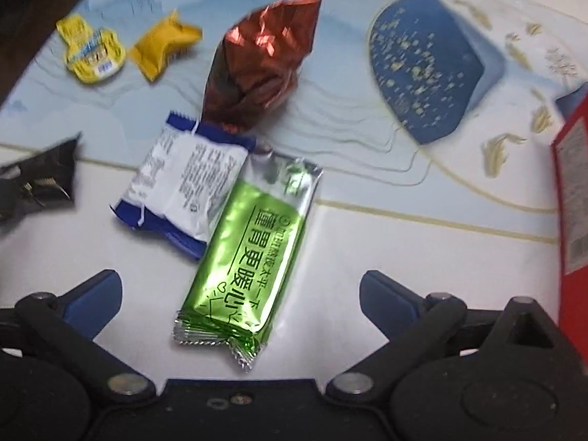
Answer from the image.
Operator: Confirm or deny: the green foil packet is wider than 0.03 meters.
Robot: yes
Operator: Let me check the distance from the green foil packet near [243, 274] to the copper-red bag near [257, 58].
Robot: 0.116 meters
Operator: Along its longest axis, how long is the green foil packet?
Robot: 0.110 meters
